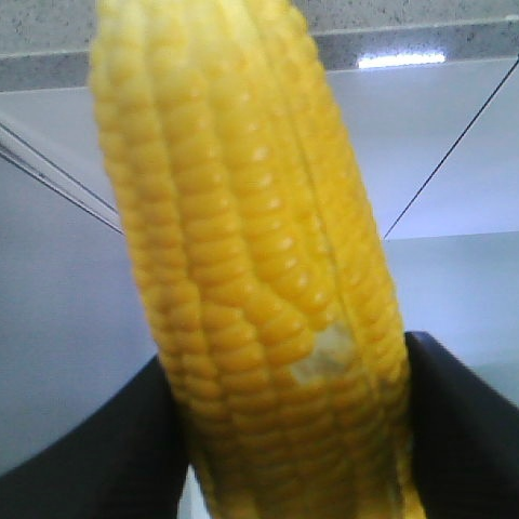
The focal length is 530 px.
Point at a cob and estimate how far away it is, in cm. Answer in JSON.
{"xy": [267, 291], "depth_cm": 8.3}
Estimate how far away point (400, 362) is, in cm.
10.0
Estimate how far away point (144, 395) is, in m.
0.091
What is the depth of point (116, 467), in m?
0.072
